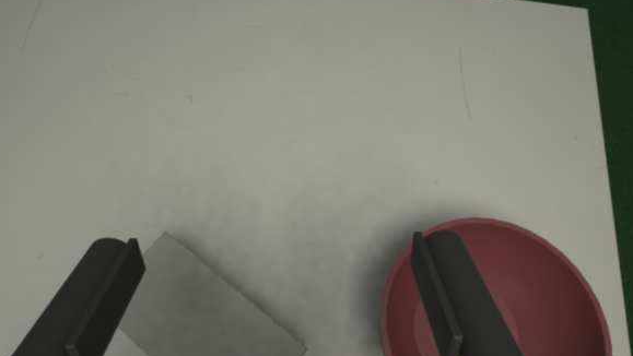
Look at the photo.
In the comparison between pixel column 465, row 114 and the block at column 202, row 321, the closer to the camera is the block at column 202, row 321.
The depth at pixel column 153, row 339 is 193 millimeters.
From the viewpoint, pixel column 590, row 90 is farther than the bowl at column 523, row 295 by approximately 70 millimeters.
The difference in camera distance, pixel column 364, row 229 minus pixel column 241, row 301, is 45 millimeters.
The camera's distance to pixel column 323, row 62 comes out to 296 millimeters.
The camera is separated from pixel column 61, row 50 by 297 millimeters.
